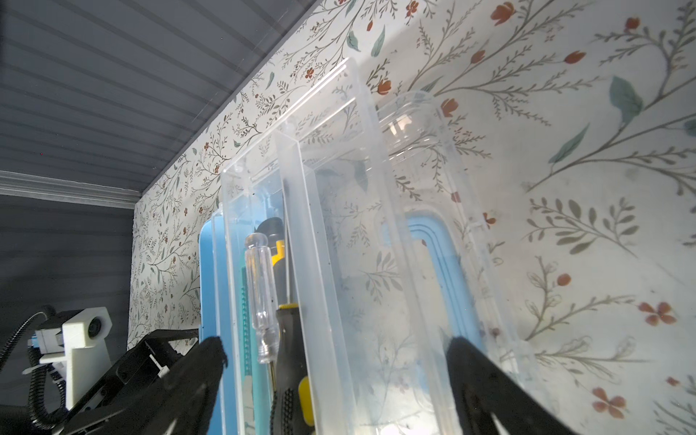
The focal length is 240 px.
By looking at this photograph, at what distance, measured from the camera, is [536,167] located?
0.560 feet

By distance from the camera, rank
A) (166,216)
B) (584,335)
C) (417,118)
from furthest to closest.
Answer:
(166,216) → (417,118) → (584,335)

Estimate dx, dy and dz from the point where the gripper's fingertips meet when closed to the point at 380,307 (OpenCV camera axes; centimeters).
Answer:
(4.4, 3.5, 13.8)

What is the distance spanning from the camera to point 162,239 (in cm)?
61.7

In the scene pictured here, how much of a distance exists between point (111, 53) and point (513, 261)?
0.603 m

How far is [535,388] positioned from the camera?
0.159 meters

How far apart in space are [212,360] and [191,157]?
0.573m

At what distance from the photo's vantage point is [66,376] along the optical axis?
0.830 feet

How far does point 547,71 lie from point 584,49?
2.0 centimetres

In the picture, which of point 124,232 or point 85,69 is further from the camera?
point 124,232

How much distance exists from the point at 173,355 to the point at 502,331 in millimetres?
393

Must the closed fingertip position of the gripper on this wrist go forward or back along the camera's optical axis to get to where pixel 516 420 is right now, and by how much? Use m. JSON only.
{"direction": "back", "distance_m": 0.035}

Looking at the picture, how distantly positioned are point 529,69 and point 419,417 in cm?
26.8

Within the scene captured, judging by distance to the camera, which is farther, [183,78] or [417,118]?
[183,78]

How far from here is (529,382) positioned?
161mm

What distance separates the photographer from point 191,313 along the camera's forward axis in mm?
476

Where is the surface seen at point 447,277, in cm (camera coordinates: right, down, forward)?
(9.0, 4.9, 19.5)

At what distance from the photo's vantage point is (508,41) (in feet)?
0.621

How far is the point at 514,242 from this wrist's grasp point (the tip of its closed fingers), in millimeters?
155

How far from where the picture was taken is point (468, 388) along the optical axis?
81 mm

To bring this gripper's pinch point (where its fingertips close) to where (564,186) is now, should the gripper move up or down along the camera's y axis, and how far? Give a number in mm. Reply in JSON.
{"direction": "up", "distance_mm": 67}

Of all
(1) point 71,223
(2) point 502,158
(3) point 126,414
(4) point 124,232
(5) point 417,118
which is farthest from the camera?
(4) point 124,232

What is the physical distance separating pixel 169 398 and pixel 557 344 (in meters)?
0.209

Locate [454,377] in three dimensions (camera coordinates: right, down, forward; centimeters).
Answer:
(4.4, 5.7, 8.9)

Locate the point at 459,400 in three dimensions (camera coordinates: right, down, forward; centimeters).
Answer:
(4.3, 6.2, 8.5)

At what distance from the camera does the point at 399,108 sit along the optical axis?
24.3 cm

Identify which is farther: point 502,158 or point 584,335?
point 502,158
